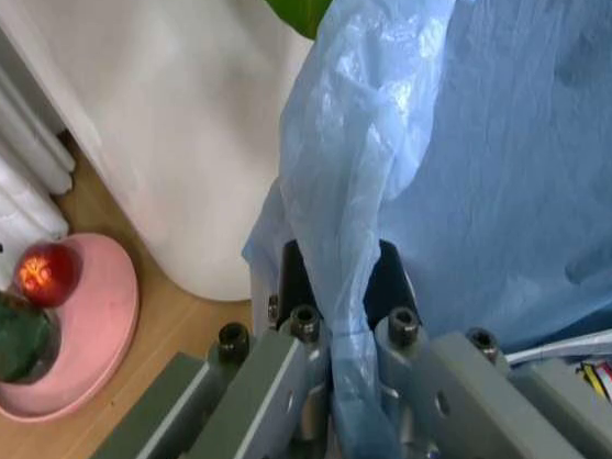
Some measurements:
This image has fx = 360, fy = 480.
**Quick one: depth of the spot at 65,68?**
I'd estimate 273 millimetres.

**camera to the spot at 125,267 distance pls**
Somewhere near 518 millimetres.

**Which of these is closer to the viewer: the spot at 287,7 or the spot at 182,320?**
The nearer one is the spot at 287,7.

